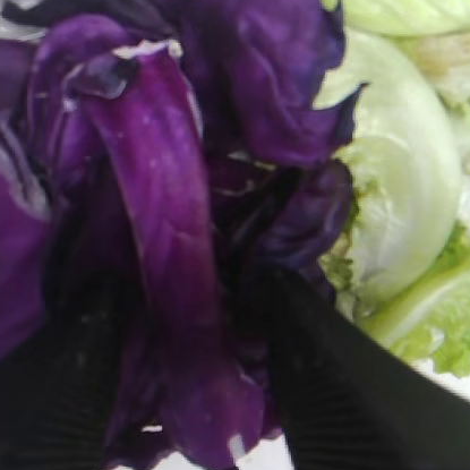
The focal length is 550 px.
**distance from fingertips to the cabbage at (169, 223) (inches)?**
Looks like 1.0 in.

